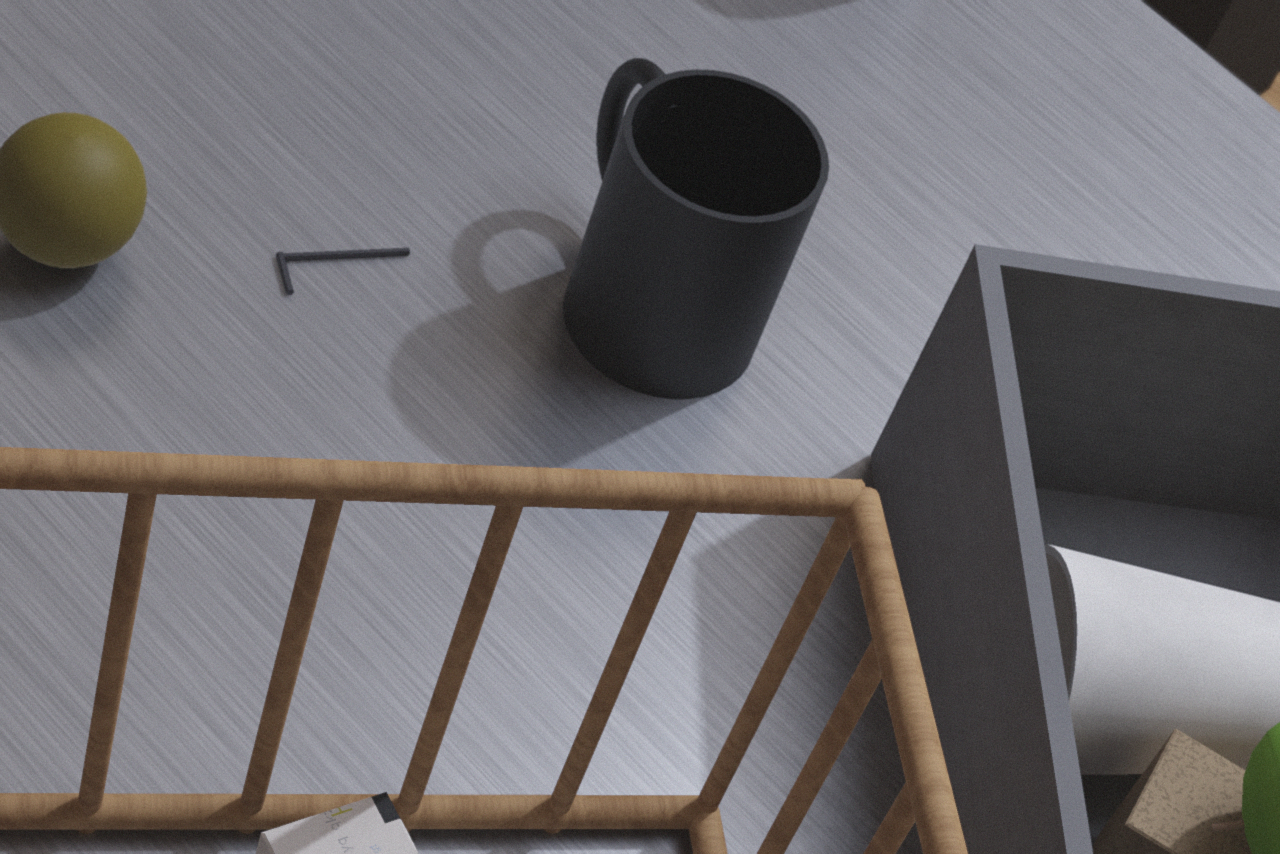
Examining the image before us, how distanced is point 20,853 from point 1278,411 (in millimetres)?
487

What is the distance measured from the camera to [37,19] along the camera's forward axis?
1.072 m

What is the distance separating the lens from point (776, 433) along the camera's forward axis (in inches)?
40.49

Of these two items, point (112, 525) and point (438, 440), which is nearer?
point (112, 525)

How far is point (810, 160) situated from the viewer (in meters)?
0.995

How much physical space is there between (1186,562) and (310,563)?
414 millimetres

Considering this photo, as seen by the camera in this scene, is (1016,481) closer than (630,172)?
Yes

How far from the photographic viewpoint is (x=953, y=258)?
111.5 cm

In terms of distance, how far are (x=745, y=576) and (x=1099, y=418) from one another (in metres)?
0.149

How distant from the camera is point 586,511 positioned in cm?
98.1

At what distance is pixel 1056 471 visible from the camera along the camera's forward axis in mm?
1032

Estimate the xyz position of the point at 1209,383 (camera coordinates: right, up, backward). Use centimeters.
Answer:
(21.1, 1.6, -99.4)

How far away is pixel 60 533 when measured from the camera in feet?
3.012

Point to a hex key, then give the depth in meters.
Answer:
(330, 255), 1.027 meters

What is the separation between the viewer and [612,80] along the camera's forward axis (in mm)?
1033

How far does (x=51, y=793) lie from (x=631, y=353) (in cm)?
28.6

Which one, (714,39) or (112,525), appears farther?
(714,39)

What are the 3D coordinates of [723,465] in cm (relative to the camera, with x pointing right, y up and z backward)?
(3.2, -1.5, -101.1)
